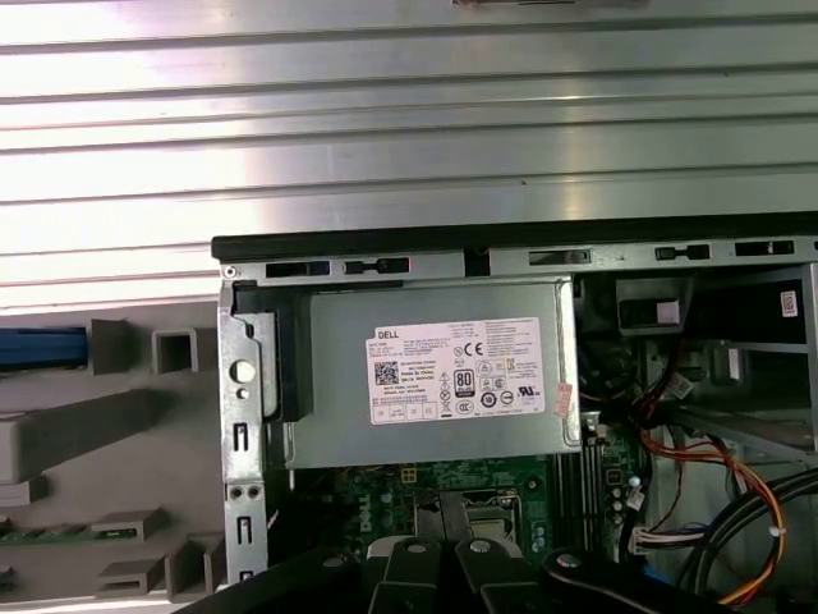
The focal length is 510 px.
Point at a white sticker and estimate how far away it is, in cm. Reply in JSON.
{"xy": [453, 370], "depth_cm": 22.3}
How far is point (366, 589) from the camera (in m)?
0.100
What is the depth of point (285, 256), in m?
0.212
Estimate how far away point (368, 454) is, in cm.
22.1
